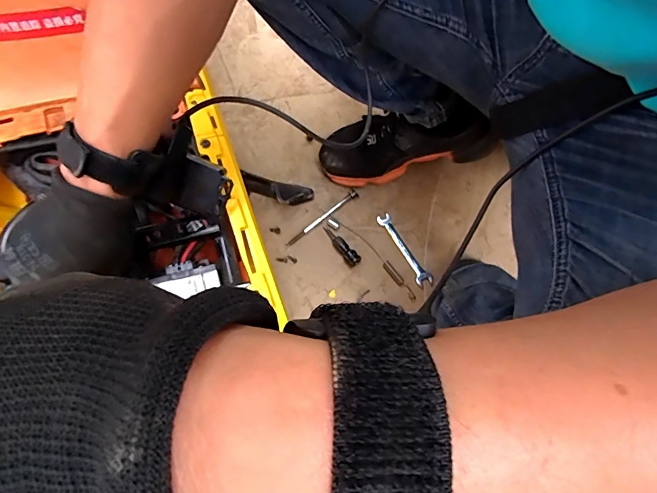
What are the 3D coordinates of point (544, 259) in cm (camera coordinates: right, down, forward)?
(14.0, 0.9, 25.6)

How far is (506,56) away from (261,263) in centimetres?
29.9

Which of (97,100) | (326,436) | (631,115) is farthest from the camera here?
(631,115)

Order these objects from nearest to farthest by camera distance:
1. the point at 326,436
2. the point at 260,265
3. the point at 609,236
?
the point at 326,436 < the point at 609,236 < the point at 260,265

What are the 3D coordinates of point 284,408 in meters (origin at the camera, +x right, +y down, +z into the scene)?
(-0.008, 0.029, 0.072)

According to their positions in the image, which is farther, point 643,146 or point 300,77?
point 300,77

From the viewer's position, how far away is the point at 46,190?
1.370ft

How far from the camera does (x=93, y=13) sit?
0.242 m

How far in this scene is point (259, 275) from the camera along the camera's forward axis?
0.393m

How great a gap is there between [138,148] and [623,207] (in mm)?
317

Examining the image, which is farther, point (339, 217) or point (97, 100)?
point (339, 217)

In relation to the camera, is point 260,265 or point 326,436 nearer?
point 326,436

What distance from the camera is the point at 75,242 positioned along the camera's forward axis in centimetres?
28.6

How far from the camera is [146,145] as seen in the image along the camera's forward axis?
28.8cm

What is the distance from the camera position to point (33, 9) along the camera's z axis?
1.104ft

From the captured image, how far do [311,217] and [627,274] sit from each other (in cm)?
48.0

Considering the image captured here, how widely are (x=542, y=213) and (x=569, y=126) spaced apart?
0.090 meters

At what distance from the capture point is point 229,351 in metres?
0.080

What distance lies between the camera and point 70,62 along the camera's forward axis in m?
0.366

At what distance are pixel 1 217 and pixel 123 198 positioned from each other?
244 millimetres

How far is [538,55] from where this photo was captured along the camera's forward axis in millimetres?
322

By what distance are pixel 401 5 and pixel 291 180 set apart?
0.334 meters

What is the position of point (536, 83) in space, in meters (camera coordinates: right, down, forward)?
(0.175, -0.137, 0.334)
